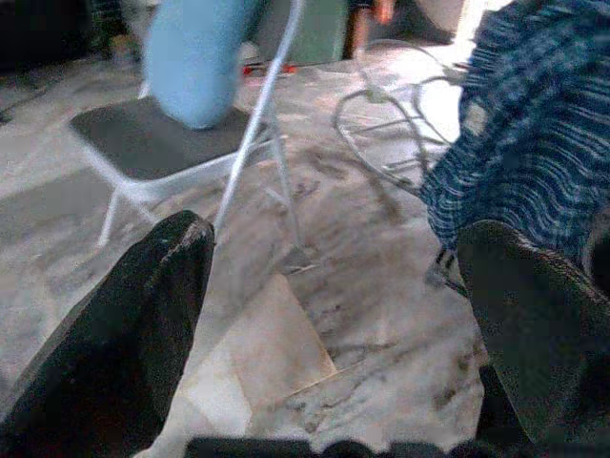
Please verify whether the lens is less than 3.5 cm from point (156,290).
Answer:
nope
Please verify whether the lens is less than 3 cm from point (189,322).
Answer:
nope
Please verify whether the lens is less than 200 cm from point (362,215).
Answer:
yep
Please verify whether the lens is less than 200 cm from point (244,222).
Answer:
yep
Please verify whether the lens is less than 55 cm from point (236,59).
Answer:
nope
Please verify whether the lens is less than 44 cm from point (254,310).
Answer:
nope
